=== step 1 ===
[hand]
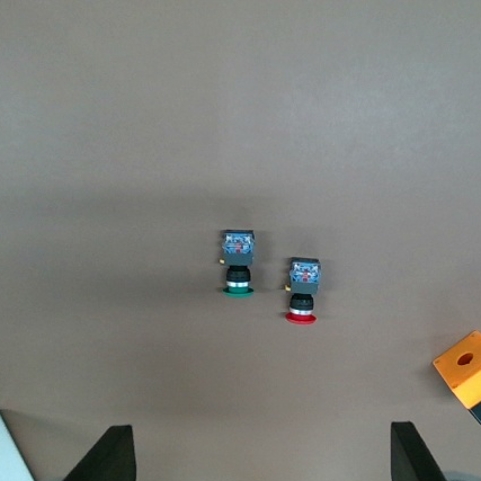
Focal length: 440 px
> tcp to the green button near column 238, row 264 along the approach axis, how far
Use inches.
14.1 inches
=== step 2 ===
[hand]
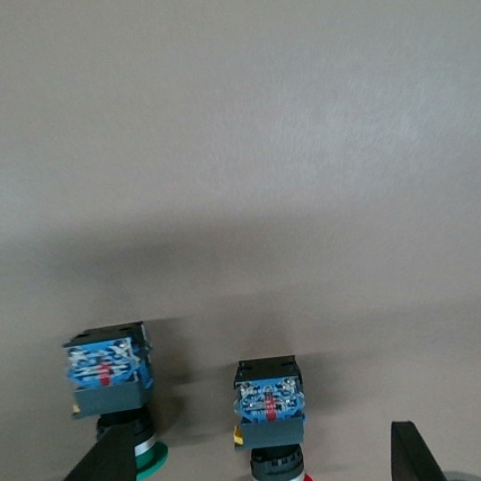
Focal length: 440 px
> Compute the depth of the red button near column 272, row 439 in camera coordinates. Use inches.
9.0 inches
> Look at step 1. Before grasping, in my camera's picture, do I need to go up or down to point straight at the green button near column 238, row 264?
up
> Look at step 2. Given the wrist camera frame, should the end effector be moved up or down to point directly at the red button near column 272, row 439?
down
